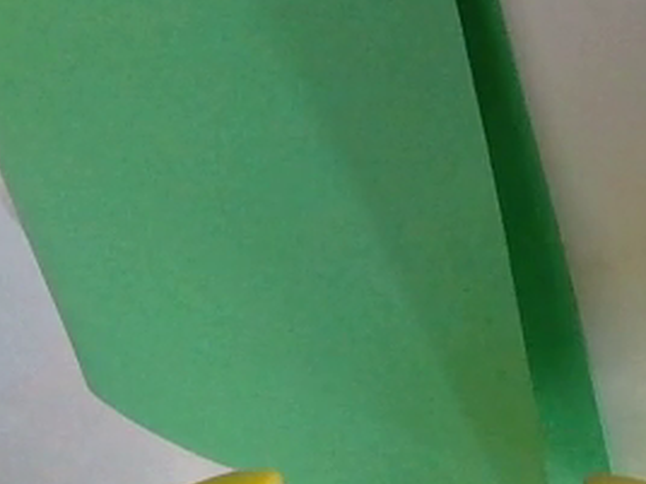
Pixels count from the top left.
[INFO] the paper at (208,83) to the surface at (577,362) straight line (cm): 5
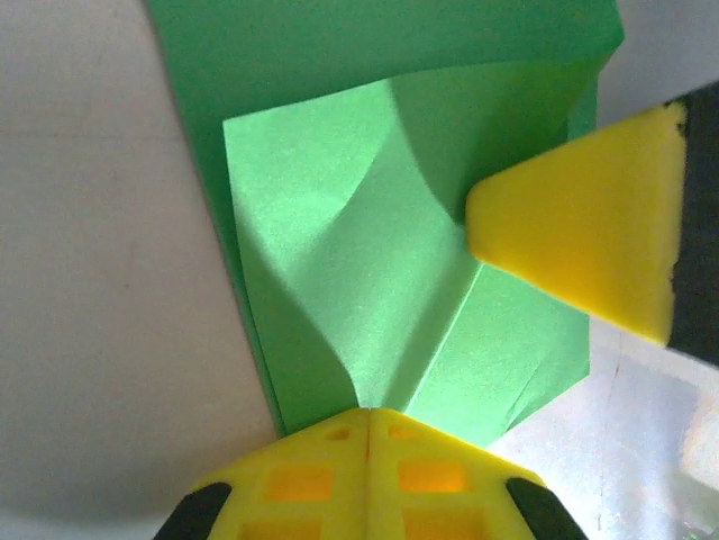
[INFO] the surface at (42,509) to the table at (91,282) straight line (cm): 3
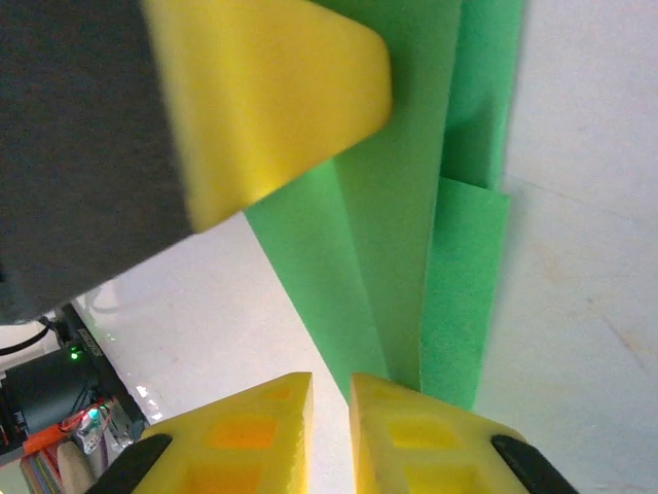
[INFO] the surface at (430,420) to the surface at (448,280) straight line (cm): 3
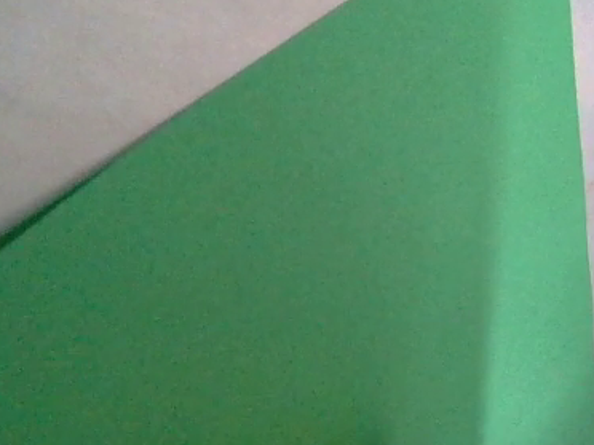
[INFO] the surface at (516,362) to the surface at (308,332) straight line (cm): 5
